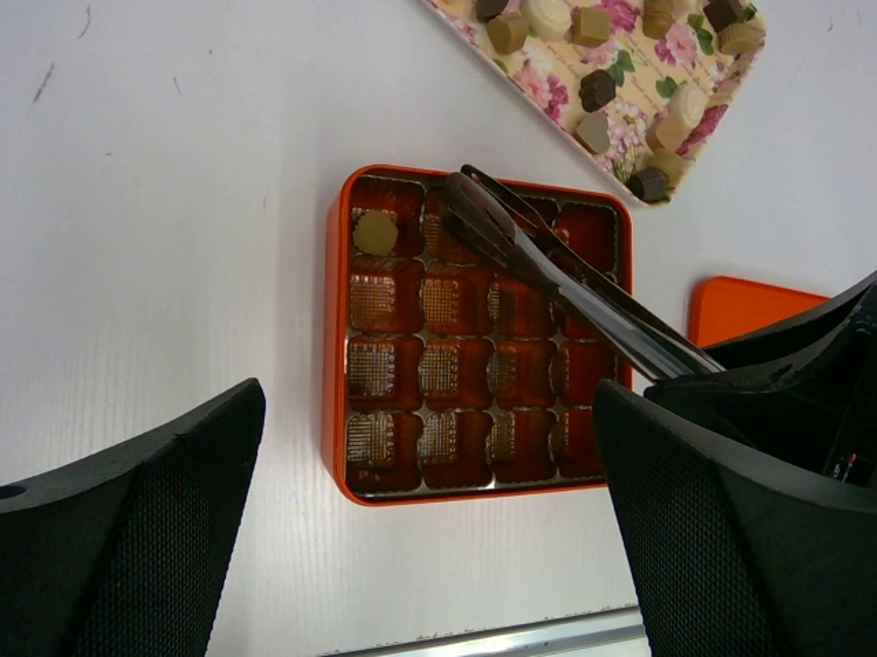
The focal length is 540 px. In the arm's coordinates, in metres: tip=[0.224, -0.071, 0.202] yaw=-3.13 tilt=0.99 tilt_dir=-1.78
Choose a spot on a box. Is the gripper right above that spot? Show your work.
Box: at (337, 412)
Where the gripper would land: (345, 386)
Offset right in the picture ≈ -0.003 m
Offset up in the picture ≈ -0.013 m
Picture right, in the arm's axes = (cos(yaw), sin(yaw)) = (cos(-3.13), sin(-3.13)) = (-1.000, -0.012)
Picture up, in the arm's axes = (-sin(yaw), cos(yaw)) = (0.012, -1.000)
Move = offset right × picture right + offset up × picture up = -0.003 × (-1.000, -0.012) + (-0.013) × (0.012, -1.000) = (0.003, 0.013) m
Target = tip + move = (0.224, -0.071) + (0.003, 0.013) = (0.227, -0.058) m
Distance to move = √(0.003² + 0.013²) = 0.013 m
Lined up (within 0.02 m)? 0.013 < 0.02, so yes
